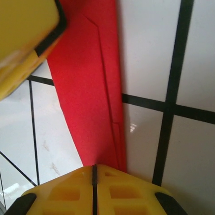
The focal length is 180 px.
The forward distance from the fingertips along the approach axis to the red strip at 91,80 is 0.5 inches.
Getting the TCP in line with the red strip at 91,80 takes 0.1 inches to the left and 1.8 inches up.
